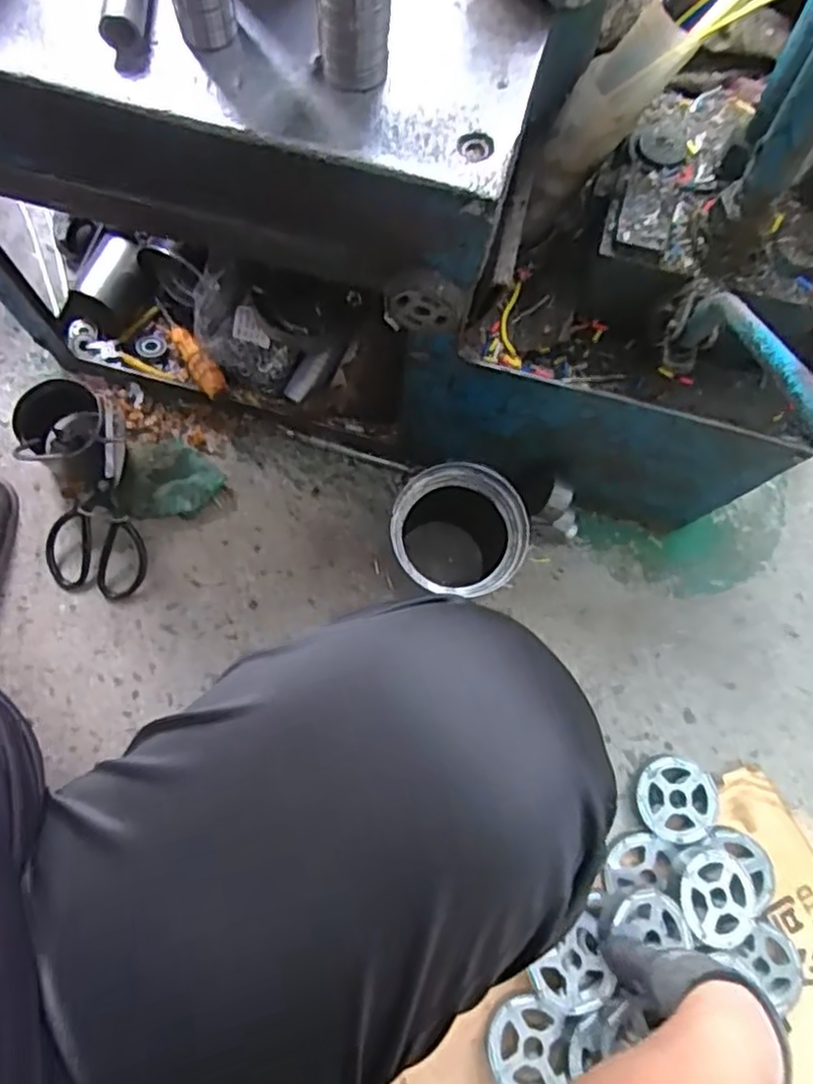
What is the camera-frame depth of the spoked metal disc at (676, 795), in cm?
68.9
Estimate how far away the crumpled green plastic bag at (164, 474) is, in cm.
77.5
